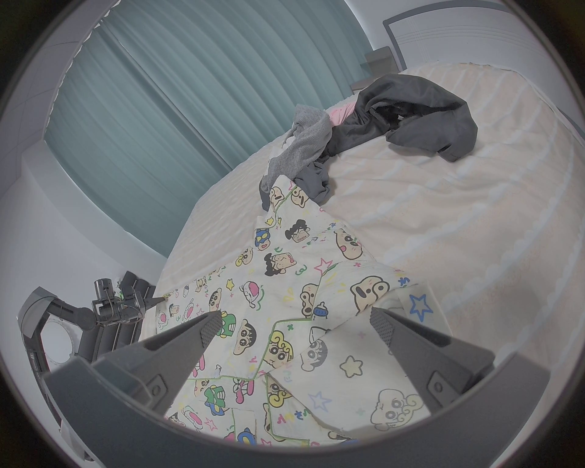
(1) Figure out the depth difference between the surface at (267, 189) and the closer surface at (260, 307)
Answer in mm.
Solution: 168 mm
(2) Figure out the depth difference between the surface at (250, 272) and the closer surface at (289, 268)
Answer in mm.
Solution: 40 mm
(3) Figure out the depth difference between the surface at (344, 159) and the closer surface at (274, 252)
Answer in mm.
Solution: 70 mm
(4) Camera distance of the surface at (404, 115)? Answer in mm.
Solution: 246 mm
(5) Quick check: how far is the surface at (274, 252) from the surface at (344, 159)? Answer in mm.
Solution: 272 mm
